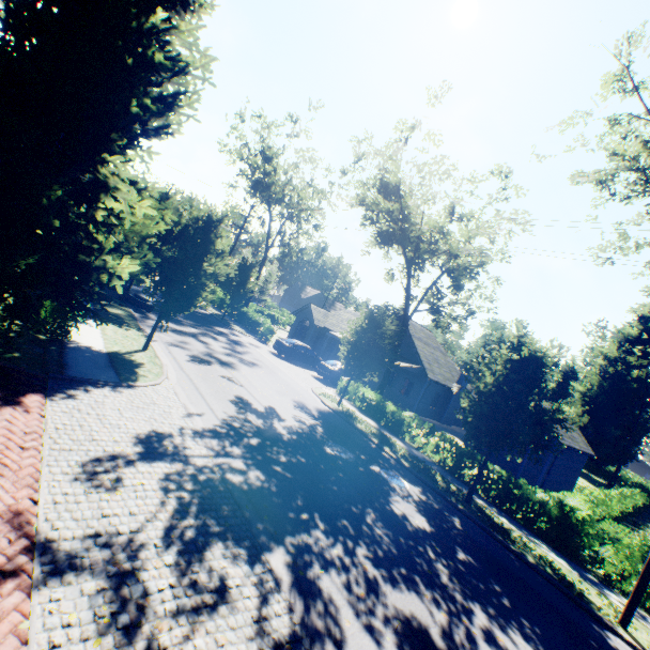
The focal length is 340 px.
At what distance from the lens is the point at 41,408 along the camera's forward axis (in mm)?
7013

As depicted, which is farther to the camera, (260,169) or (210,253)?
(260,169)

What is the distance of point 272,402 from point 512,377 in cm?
948

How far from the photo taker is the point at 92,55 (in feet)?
22.9

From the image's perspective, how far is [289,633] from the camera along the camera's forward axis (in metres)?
4.79

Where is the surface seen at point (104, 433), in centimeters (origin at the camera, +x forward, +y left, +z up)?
(716, 464, -228)

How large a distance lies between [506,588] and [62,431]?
35.6 ft

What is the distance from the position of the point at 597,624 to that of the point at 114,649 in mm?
11621

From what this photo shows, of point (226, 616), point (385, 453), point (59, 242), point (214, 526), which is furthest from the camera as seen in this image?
point (385, 453)

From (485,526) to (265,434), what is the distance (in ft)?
26.8

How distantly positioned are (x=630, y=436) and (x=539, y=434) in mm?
46166

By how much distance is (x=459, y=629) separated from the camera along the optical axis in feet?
21.3

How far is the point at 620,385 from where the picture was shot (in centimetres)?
4623

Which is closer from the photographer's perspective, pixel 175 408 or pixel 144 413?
pixel 144 413

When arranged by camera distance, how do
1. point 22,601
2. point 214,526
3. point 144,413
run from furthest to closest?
1. point 144,413
2. point 214,526
3. point 22,601

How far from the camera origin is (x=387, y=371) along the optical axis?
74.8 feet

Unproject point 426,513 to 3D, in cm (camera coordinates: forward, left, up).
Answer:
(1091, -316, -593)

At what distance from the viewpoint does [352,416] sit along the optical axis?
60.0 ft

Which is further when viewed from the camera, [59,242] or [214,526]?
[59,242]

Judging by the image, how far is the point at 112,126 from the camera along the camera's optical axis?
7.56 metres

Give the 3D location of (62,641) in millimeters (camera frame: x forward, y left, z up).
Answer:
(3547, 2710, -3271)

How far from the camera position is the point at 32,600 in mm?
3767

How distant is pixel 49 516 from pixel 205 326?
20951 mm
